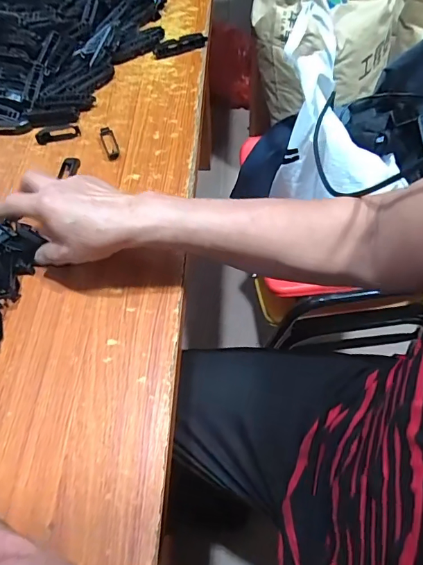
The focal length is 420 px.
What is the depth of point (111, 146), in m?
0.542
